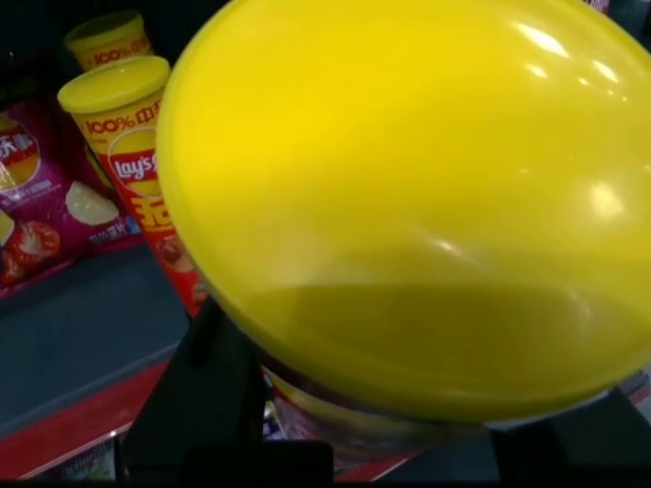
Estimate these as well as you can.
Input: Which sits in front relative to the camera, the point at <80, 376> or the point at <139, 206>?
Output: the point at <139, 206>
Input: Which sits in front relative to the camera, the point at <92, 208> or the point at <124, 86>?
Output: the point at <124, 86>
Input: Which sits in front relative to the camera, the point at <6, 439> or the point at <41, 283>?
Output: the point at <6, 439>
Input: please estimate depth for the point at <8, 354>
Report lengths in cm.
Output: 40.0 centimetres
Input: What's the length of the vector from the point at <6, 439> to the point at <139, 206>? Report lengths in cm.
Output: 21.3 centimetres
Input: How far would I have to move to get from the point at <41, 283> to the point at <80, 376> in a straight line? Report lengths in cm.
Output: 16.0 centimetres
